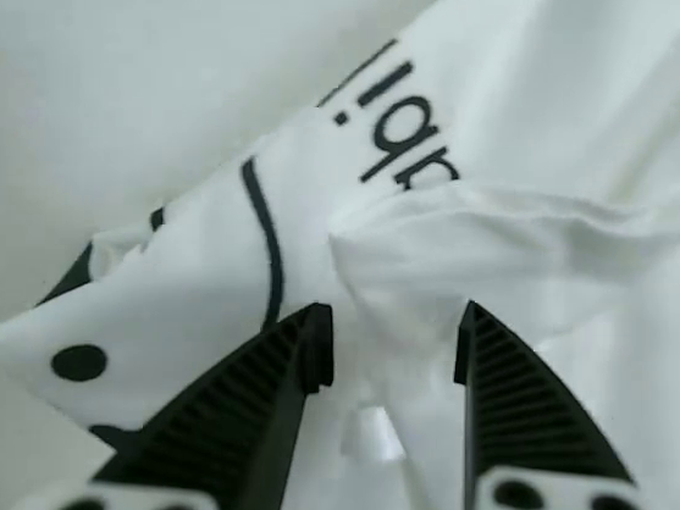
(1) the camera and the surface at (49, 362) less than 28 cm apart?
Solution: yes
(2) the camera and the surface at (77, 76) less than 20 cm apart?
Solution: yes
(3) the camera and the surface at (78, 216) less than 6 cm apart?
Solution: no
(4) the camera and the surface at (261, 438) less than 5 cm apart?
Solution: no
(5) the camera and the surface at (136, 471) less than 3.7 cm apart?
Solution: no
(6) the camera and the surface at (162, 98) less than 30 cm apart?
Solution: yes
